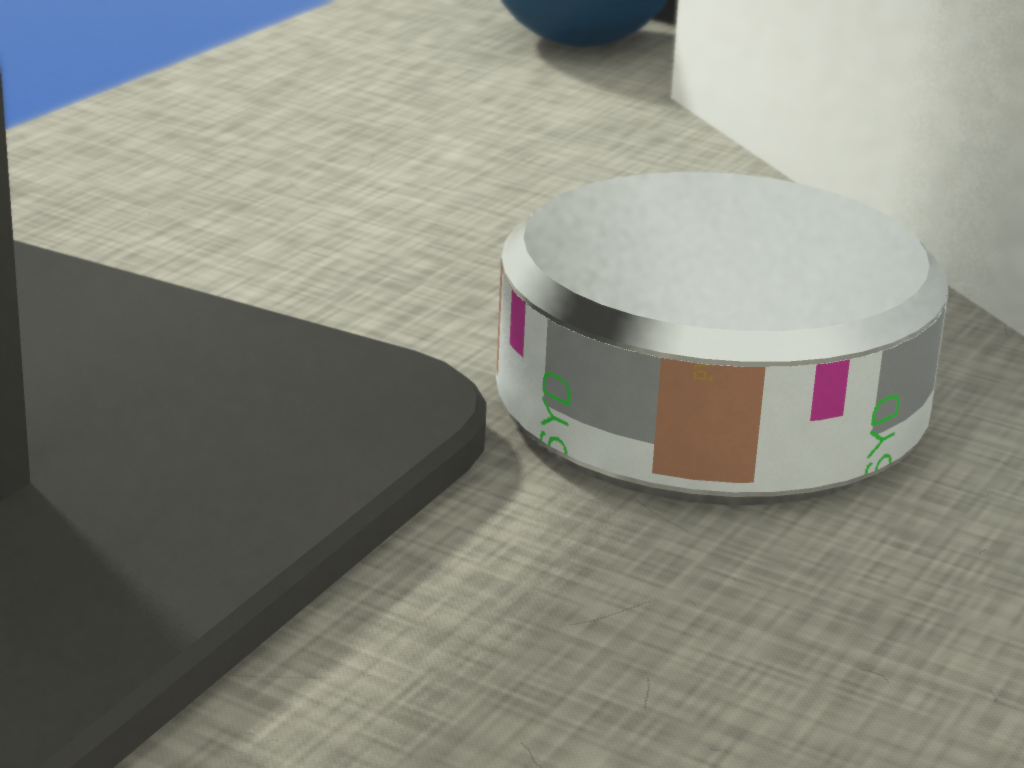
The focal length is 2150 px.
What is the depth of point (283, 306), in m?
0.46
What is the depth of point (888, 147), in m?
0.50
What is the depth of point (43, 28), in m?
3.46
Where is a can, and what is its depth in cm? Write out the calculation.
Location: (719, 336)
Endpoints: (498, 321), (938, 355)
Size in the image = sqrt((938 - 498)^2 + (355 - 321)^2) = 441 px
Actual size: about 8.2 cm
Distance from the camera = focal length * actual size / size in the image = 2150 * 8.2 / 441 = 40.0 cm
